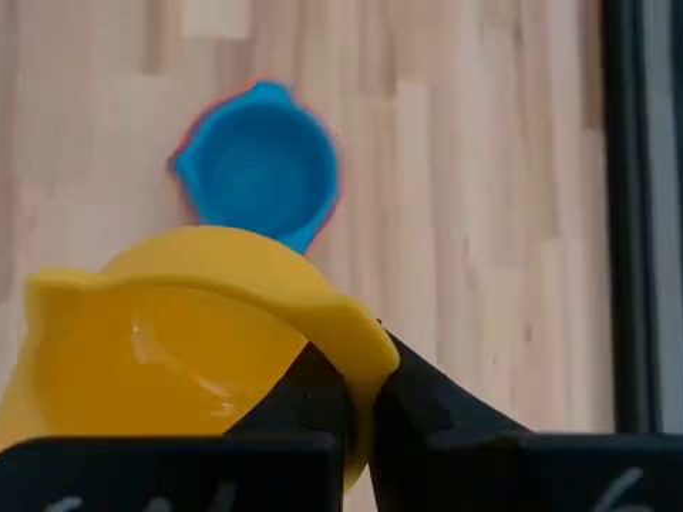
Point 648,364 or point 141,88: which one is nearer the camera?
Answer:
point 141,88
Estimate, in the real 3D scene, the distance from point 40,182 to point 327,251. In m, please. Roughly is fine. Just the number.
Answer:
0.17
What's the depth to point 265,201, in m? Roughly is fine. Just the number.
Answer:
0.23
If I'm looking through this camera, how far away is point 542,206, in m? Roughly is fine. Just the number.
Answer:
0.33
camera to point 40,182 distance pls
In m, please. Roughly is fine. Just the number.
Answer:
0.25
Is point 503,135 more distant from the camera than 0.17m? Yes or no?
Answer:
yes
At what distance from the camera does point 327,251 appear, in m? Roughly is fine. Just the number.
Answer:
0.29
